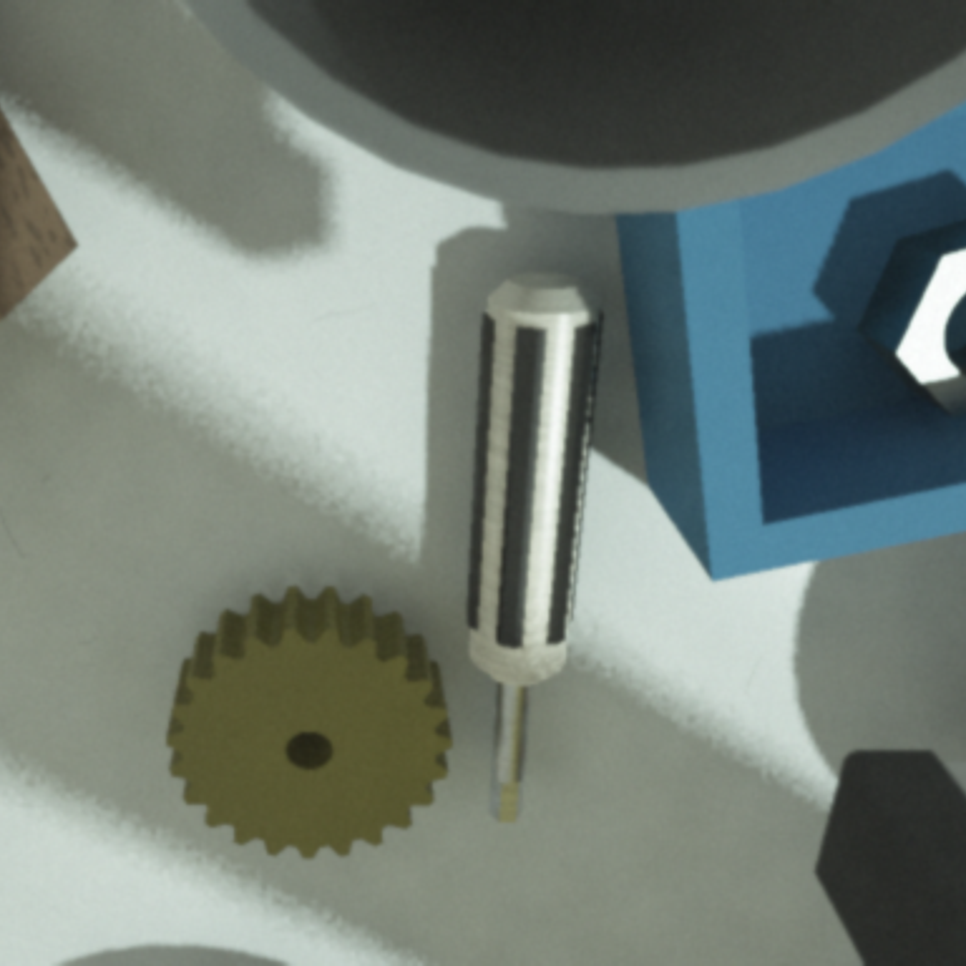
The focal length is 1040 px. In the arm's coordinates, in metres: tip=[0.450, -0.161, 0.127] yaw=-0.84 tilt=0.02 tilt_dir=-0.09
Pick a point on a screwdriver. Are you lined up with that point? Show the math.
Screwdriver: pixel (529, 499)
Going straight down, the gripper lands at: (327, 449)
Offset right in the picture ≈ 0.031 m
Offset up in the picture ≈ -0.001 m
Picture right, in the arm's axes = (cos(yaw), sin(yaw)) = (cos(-0.84), sin(-0.84)) = (0.667, -0.745)
Picture up, in the arm's axes = (-sin(yaw), cos(yaw)) = (0.745, 0.667)
Move = offset right * picture right + offset up * picture up = 0.031 * (0.667, -0.745) + (-0.001) * (0.745, 0.667) = (0.020, -0.024) m
Target = tip + move = (0.450, -0.161) + (0.020, -0.024) = (0.470, -0.185) m
Distance to move = sqrt(0.020^2 + (-0.024)^2) = 0.031 m
Lined up (within 0.02 m)? 0.031 >= 0.02, so no
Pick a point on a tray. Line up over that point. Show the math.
Tray: pixel (808, 360)
Going straight down, the gripper lands at: (327, 449)
Offset right in the picture ≈ 0.078 m
Offset up in the picture ≈ 0.017 m
Picture right, in the arm's axes = (cos(yaw), sin(yaw)) = (cos(-0.84), sin(-0.84)) = (0.667, -0.745)
Picture up, in the arm's axes = (-sin(yaw), cos(yaw)) = (0.745, 0.667)
Move = offset right * picture right + offset up * picture up = 0.078 * (0.667, -0.745) + 0.017 * (0.745, 0.667) = (0.065, -0.047) m
Target = tip + move = (0.450, -0.161) + (0.065, -0.047) = (0.515, -0.208) m
Distance to move = sqrt(0.065^2 + (-0.047)^2) = 0.080 m
Lined up before moving (within 0.02 m)? 0.080 >= 0.02, so no
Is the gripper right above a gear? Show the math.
Gear: pixel (310, 688)
Going straight down, the gripper lands at: (327, 449)
Offset right in the picture ≈ -0.004 m
Offset up in the picture ≈ -0.038 m
Picture right, in the arm's axes = (cos(yaw), sin(yaw)) = (cos(-0.84), sin(-0.84)) = (0.667, -0.745)
Picture up, in the arm's axes = (-sin(yaw), cos(yaw)) = (0.745, 0.667)
Move = offset right * picture right + offset up * picture up = -0.004 * (0.667, -0.745) + (-0.038) * (0.745, 0.667) = (-0.031, -0.022) m
Target = tip + move = (0.450, -0.161) + (-0.031, -0.022) = (0.419, -0.183) m
Distance to move = sqrt((-0.031)^2 + (-0.022)^2) = 0.038 m
Lined up (within 0.02 m)? 0.038 >= 0.02, so no
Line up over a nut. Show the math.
Nut: pixel (919, 315)
Going straight down, the gripper lands at: (327, 449)
Offset right in the picture ≈ 0.087 m
Offset up in the picture ≈ 0.028 m
Picture right, in the arm's axes = (cos(yaw), sin(yaw)) = (cos(-0.84), sin(-0.84)) = (0.667, -0.745)
Picture up, in the arm's axes = (-sin(yaw), cos(yaw)) = (0.745, 0.667)
Move = offset right * picture right + offset up * picture up = 0.087 * (0.667, -0.745) + 0.028 * (0.745, 0.667) = (0.079, -0.046) m
Target = tip + move = (0.450, -0.161) + (0.079, -0.046) = (0.529, -0.207) m
Distance to move = sqrt(0.079^2 + (-0.046)^2) = 0.091 m
Lined up before moving (within 0.02 m)? 0.091 >= 0.02, so no
